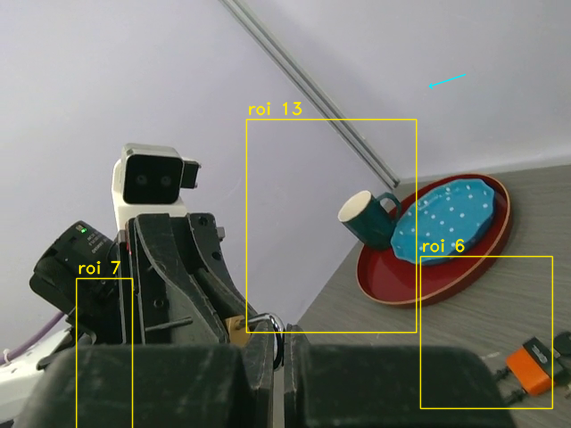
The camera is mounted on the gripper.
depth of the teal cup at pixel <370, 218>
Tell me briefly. Looks like 57.0 cm.
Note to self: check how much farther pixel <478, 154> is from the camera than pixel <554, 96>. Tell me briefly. Just about 14.4 cm.
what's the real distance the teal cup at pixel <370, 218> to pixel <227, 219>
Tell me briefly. 28.7 cm or so.
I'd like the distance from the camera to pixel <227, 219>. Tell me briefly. Somewhere near 70.4 cm.
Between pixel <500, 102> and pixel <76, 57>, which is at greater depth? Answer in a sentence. That's pixel <76, 57>.
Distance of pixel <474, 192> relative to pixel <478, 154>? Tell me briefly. 10.2 cm or so.
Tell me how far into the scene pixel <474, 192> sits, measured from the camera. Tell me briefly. Roughly 51.2 cm from the viewpoint.
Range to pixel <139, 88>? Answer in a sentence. Its depth is about 63.0 cm.
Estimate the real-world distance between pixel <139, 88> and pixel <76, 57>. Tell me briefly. Roughly 10.4 cm in a straight line.
